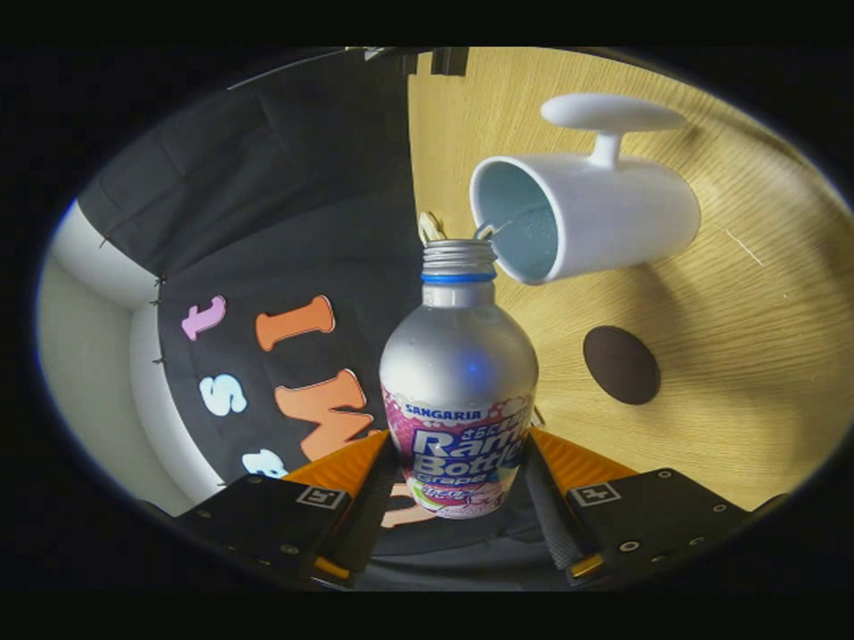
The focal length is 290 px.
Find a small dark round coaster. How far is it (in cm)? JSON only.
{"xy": [634, 365], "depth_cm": 16.6}
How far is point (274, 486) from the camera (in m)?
0.070
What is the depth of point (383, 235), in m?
0.651
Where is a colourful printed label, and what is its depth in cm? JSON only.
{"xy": [456, 442], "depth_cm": 9.8}
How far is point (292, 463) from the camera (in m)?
0.616
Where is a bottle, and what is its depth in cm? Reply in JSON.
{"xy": [460, 358], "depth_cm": 9.2}
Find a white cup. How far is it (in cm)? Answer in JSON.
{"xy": [610, 206], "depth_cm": 7.1}
